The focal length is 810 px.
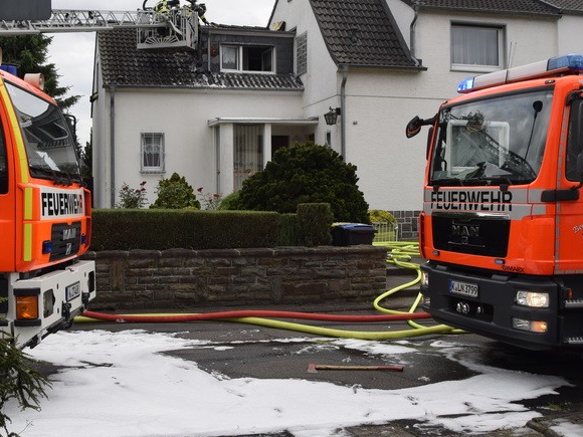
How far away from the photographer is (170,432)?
5.50 m

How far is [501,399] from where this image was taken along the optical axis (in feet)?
21.6

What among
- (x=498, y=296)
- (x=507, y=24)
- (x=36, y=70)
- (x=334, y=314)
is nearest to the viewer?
(x=498, y=296)

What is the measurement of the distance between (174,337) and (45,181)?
10.3 feet

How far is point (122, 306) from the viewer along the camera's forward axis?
1076 cm

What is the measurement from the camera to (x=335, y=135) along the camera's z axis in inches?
840

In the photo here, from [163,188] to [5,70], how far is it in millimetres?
12368

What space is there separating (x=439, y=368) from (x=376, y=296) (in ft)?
13.4

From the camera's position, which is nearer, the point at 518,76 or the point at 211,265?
the point at 518,76

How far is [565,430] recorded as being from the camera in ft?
18.5

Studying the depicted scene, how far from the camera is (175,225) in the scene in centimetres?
1131

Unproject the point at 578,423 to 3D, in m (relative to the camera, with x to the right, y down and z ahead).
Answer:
(2.04, 1.46, 5.84)

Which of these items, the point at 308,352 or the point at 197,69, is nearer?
the point at 308,352

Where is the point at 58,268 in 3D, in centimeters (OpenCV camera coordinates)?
(-207, 45, 713)

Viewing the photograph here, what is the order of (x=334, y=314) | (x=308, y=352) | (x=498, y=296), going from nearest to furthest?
1. (x=498, y=296)
2. (x=308, y=352)
3. (x=334, y=314)

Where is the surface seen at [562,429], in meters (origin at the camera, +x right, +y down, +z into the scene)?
(1.86, 1.45, 5.65)

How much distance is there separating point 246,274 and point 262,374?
4048 mm

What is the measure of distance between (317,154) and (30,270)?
30.5 feet

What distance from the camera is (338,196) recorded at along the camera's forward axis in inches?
580

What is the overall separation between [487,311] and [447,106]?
2198mm

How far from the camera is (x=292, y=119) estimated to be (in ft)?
76.8

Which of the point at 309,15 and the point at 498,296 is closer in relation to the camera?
the point at 498,296

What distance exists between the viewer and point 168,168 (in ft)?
73.9
